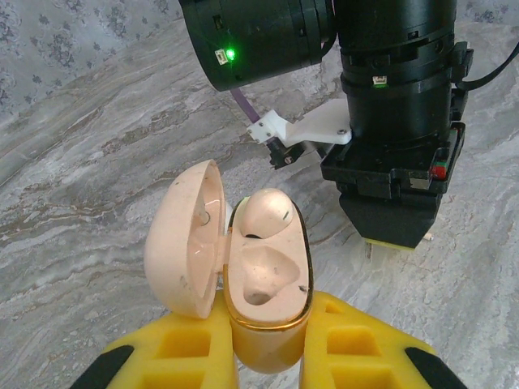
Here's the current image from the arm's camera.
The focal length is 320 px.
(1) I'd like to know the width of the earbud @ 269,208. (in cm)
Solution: Close to 1.3 cm.
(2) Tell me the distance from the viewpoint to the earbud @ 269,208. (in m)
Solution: 0.083 m.
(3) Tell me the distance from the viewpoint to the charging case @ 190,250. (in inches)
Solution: Depth: 2.7 in.
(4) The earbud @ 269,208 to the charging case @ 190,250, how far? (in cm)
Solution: Straight line: 2.4 cm.
